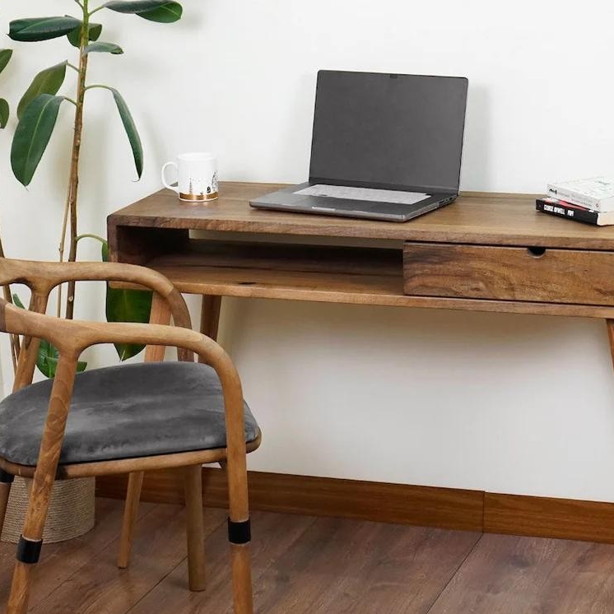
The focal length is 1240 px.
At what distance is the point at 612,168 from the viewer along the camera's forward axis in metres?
2.52

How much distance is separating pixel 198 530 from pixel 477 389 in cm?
70

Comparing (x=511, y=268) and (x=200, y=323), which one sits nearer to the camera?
(x=511, y=268)

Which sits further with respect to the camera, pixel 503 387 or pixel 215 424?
pixel 503 387

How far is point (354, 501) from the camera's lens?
2.86 metres

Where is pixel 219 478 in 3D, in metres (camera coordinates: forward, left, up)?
(2.92, 0.21, -0.40)

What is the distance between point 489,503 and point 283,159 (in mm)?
895

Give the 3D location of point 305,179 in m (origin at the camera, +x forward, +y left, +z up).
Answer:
(2.72, 0.00, 0.28)

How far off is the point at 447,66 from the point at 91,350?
1091mm

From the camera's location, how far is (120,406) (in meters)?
2.14

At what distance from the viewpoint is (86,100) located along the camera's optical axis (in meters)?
2.84

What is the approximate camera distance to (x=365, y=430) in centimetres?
283

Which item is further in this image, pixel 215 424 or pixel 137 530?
pixel 137 530

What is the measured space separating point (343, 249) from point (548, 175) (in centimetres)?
46

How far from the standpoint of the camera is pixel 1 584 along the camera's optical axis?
2559 mm

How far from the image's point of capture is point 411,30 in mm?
2585

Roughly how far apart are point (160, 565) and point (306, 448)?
1.48 feet

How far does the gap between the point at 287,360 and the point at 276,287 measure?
49cm

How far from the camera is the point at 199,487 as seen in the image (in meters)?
2.45

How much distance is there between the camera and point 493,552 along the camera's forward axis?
267 cm

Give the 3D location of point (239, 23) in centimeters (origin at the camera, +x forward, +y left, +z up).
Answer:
(269, 15, 62)
